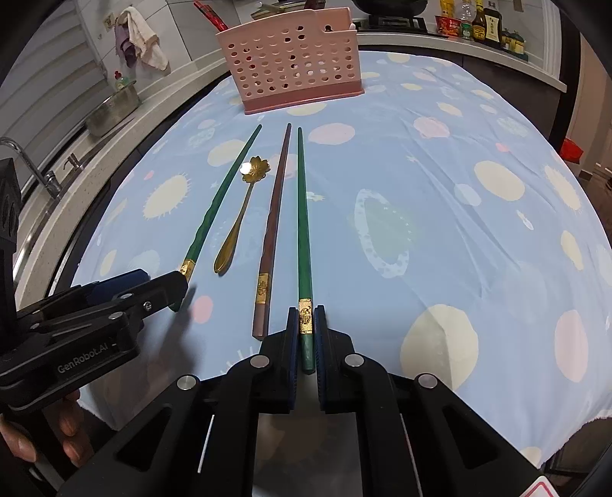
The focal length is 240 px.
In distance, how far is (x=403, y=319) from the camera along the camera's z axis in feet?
0.38

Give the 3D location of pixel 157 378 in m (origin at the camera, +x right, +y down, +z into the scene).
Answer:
(-0.101, 0.081, 0.119)

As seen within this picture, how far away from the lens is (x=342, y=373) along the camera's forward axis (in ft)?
0.24

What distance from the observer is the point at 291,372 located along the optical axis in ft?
0.25

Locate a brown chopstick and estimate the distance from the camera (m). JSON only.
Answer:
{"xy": [274, 226], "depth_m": 0.167}

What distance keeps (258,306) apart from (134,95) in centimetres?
97.1

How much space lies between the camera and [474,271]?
11.8 centimetres

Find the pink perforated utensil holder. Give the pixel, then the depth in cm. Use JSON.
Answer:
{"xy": [295, 73], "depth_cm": 25.4}

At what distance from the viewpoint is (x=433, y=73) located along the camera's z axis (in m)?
0.31

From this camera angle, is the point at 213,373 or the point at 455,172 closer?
the point at 213,373

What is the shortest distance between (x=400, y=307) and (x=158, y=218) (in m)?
0.23

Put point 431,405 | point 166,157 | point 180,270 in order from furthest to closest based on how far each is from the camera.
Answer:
point 166,157 > point 180,270 > point 431,405

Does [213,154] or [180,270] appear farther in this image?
[213,154]

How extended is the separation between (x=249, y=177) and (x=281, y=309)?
0.13 m

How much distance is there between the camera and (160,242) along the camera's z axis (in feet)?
0.62

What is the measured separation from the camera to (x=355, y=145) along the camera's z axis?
0.20 m

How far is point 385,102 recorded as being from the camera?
24.9 centimetres

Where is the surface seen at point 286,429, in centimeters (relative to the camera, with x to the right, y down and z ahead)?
(-1.0, 8.6, 9.5)

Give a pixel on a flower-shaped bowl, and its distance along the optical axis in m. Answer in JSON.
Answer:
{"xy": [257, 169], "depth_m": 0.198}

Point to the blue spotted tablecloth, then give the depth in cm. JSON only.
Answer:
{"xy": [440, 214], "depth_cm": 14.4}

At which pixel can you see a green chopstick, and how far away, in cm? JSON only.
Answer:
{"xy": [305, 237], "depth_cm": 15.6}

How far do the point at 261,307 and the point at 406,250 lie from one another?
0.09 metres
